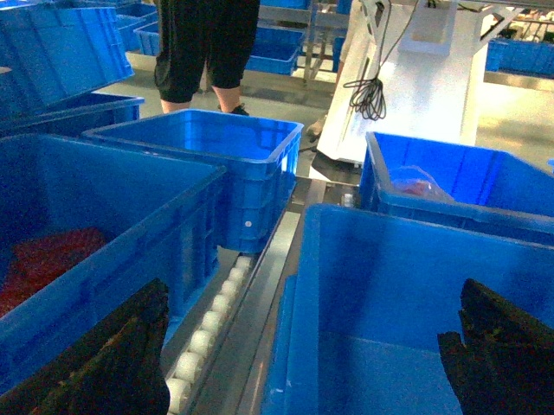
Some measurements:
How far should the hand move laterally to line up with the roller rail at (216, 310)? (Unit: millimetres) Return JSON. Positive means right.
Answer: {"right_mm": -100}
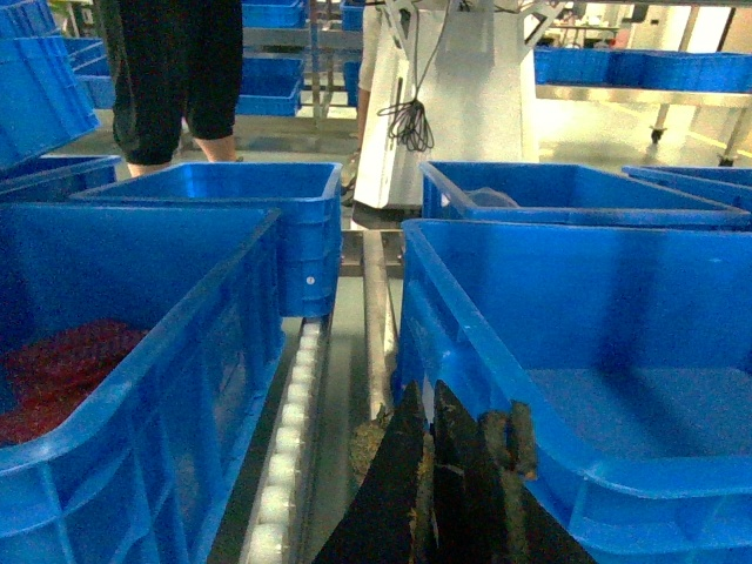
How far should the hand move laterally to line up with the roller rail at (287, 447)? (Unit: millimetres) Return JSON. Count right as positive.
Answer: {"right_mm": -96}
